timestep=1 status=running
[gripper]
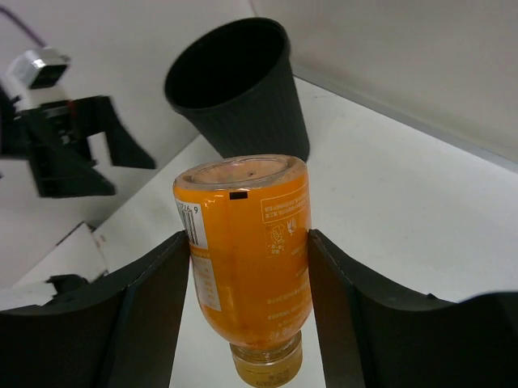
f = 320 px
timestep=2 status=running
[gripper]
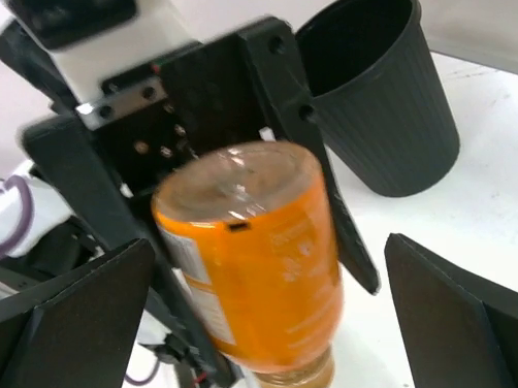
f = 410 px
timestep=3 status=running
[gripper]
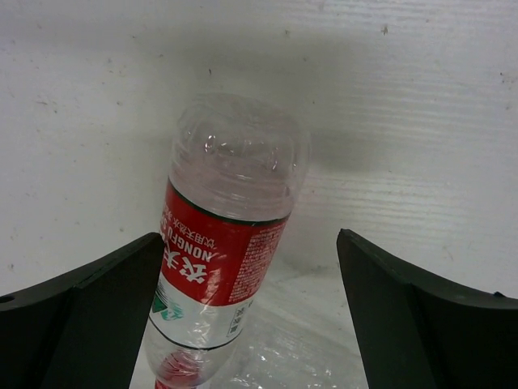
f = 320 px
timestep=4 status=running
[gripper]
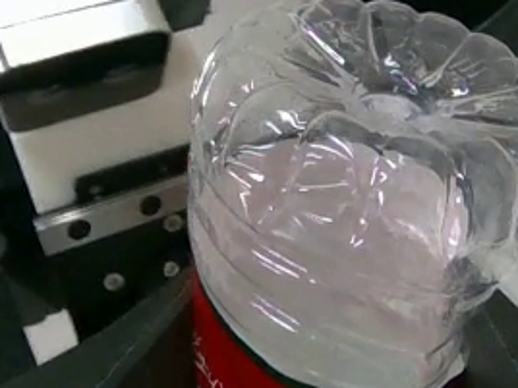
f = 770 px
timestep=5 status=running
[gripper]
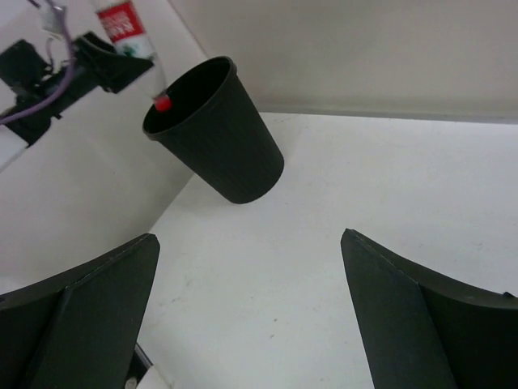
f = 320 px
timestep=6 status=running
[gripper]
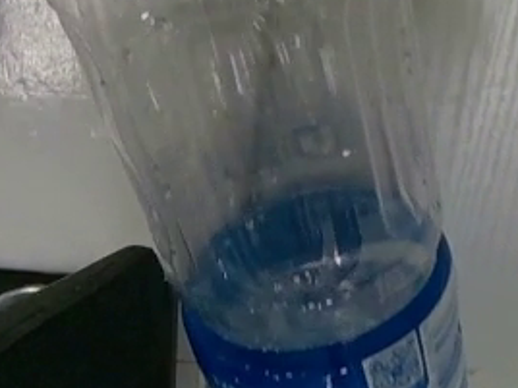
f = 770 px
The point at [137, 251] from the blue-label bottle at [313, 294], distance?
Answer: 40 millimeters
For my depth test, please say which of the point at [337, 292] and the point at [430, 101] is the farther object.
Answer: The point at [430, 101]
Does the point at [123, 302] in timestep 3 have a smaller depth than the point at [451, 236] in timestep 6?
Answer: Yes
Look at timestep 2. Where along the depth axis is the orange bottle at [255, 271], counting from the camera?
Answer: 150 millimeters
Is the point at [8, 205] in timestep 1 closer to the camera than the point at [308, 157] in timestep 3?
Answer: No
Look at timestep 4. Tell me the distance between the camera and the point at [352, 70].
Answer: 131 millimeters
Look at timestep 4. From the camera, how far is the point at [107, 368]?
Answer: 97 millimeters
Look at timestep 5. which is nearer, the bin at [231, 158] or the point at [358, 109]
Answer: The bin at [231, 158]
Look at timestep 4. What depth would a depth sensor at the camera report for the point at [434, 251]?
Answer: 114 millimeters
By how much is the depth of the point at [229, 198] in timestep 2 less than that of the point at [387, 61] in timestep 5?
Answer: 475 millimeters
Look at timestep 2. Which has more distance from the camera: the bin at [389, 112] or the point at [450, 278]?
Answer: The bin at [389, 112]
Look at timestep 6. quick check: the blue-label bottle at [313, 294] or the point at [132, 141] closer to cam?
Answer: The blue-label bottle at [313, 294]
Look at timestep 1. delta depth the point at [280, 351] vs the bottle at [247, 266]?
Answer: 24 millimeters
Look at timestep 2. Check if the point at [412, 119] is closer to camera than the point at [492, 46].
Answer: Yes
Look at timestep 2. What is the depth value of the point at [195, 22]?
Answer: 769 millimeters
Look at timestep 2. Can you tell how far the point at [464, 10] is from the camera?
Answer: 726 millimeters
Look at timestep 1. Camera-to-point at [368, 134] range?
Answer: 699 millimeters
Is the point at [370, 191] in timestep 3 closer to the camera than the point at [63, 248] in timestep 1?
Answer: Yes
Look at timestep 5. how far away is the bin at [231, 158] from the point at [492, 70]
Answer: 485 millimeters
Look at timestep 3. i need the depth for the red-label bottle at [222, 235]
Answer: 137 millimeters
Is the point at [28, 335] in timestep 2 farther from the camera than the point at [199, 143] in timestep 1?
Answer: No
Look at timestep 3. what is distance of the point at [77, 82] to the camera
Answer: 187 millimeters
